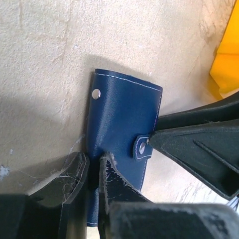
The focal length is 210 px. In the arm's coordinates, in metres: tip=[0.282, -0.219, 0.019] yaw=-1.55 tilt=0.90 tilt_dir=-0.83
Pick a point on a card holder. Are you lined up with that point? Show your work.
Card holder: at (118, 125)
Where the gripper would land if lowered vertically: (83, 151)
Error right in the picture ≈ 0.017 m
Error up in the picture ≈ 0.021 m
Picture right, in the arm's axes = (cos(yaw), sin(yaw)) = (cos(-1.55), sin(-1.55)) = (0.021, -1.000)
Picture up, in the arm's axes = (-sin(yaw), cos(yaw)) = (1.000, 0.021)
Move = error right × picture right + error up × picture up = 0.017 × (0.021, -1.000) + 0.021 × (1.000, 0.021) = (0.021, -0.017) m
New position = tip + move = (0.282, -0.219) + (0.021, -0.017) = (0.303, -0.236) m
Distance to move = √(0.021² + (-0.017)²) = 0.027 m
Lined up (within 0.02 m)? 0.027 ≥ 0.02, so no
